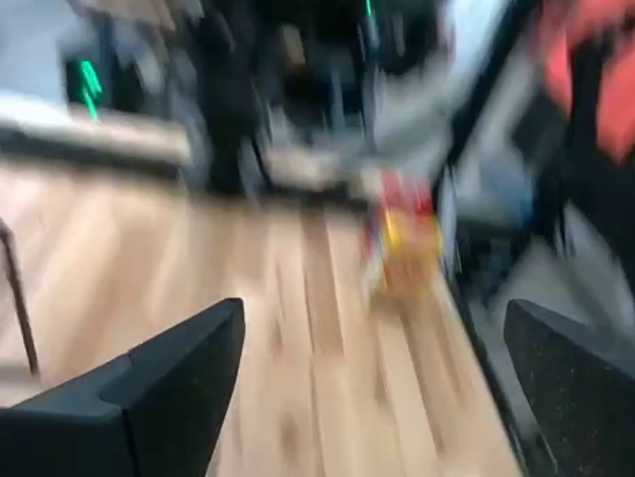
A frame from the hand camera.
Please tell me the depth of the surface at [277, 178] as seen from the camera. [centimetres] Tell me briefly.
Roughly 78.0 centimeters.
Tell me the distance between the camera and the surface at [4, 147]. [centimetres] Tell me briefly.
Approximately 67.6 centimeters.
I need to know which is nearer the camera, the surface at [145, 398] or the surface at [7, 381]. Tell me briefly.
the surface at [145, 398]
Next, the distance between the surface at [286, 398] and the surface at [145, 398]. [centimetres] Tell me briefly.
43.0 centimeters or so.
